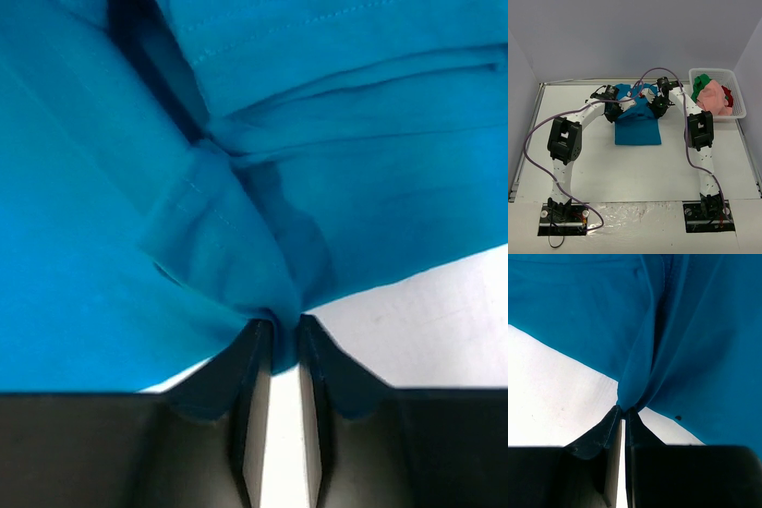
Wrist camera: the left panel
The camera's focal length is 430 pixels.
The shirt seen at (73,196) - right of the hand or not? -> no
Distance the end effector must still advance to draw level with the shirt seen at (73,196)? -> Approximately 3cm.
